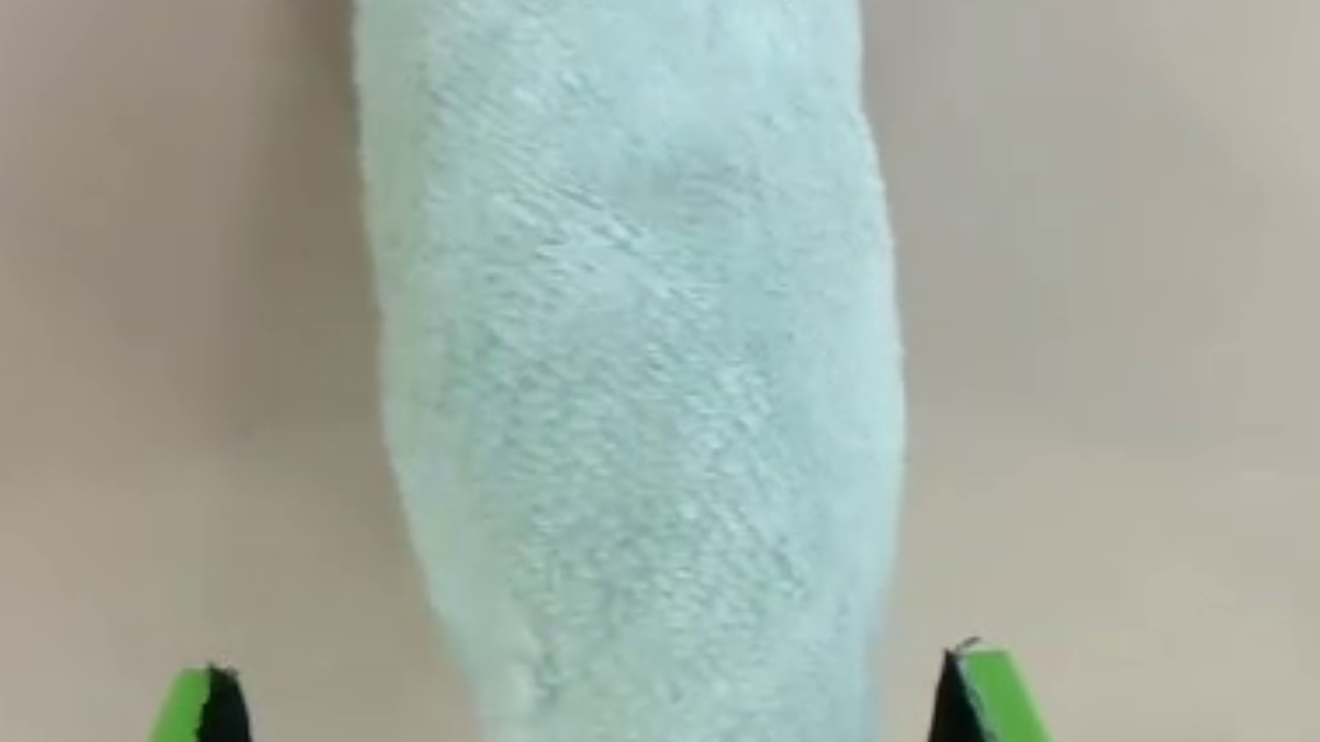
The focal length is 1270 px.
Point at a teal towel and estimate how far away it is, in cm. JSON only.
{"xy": [645, 407], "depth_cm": 13.1}
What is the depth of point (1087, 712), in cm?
34.1
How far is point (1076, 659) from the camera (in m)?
0.331
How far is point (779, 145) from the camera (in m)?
0.148
